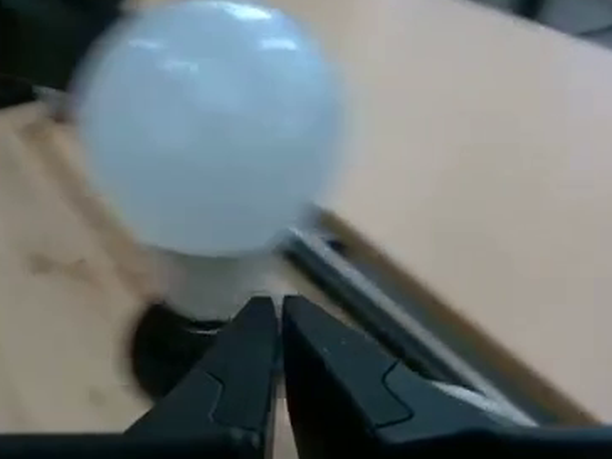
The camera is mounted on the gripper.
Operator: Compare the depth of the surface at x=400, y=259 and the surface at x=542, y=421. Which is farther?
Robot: the surface at x=400, y=259
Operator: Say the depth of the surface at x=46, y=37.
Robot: 14.6 centimetres
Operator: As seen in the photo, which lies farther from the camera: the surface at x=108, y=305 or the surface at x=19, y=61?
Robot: the surface at x=108, y=305
